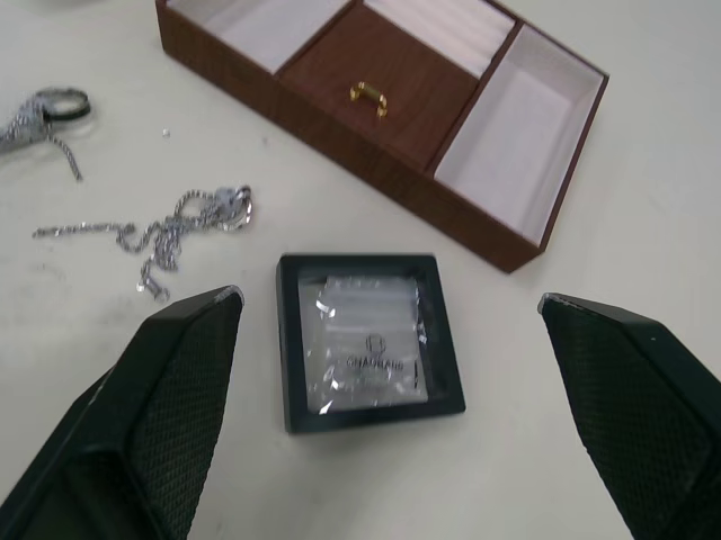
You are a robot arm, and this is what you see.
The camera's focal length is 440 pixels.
Prompt: Quick one: how much further out is the spot at column 540, row 70 than the spot at column 225, row 273 (centimetres)? No need to be exact. Answer in JSON.
Response: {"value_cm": 10}

Prompt: Report the depth value at the spot at column 25, row 261. Answer in centimetres. No need to be exact. Answer in JSON.
Response: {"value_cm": 16}

Prompt: Can you tell how far the spot at column 495, row 225 is from the camera (centimetres)? No need to be exact. Answer in JSON.
Response: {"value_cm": 21}

Prompt: From the camera, how far is the spot at column 18, row 234 (centimetres)? No need to be exact. Answer in JSON.
Response: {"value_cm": 17}

